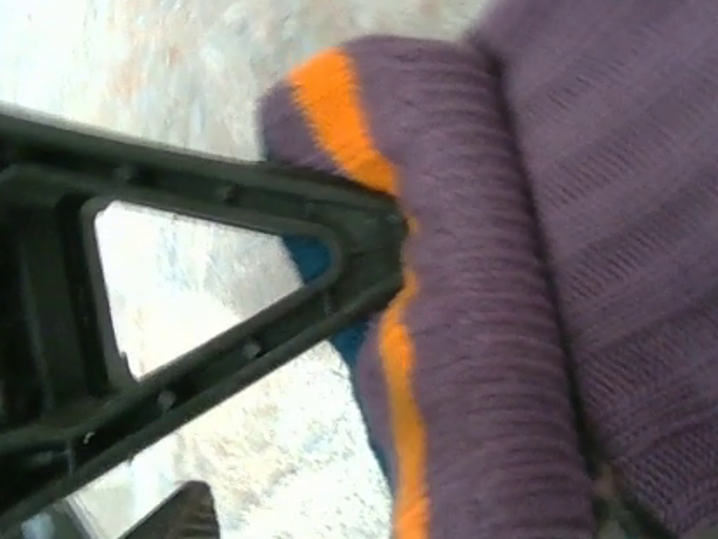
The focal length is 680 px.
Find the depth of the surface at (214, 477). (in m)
About 0.226 m

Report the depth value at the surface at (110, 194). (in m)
About 0.104 m

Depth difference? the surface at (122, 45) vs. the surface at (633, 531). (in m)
About 0.228 m

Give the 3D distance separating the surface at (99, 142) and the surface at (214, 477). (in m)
About 0.151 m

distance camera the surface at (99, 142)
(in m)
About 0.102 m

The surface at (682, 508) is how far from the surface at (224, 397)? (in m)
About 0.069 m

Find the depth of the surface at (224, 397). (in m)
About 0.108 m

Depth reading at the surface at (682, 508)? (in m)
About 0.092 m

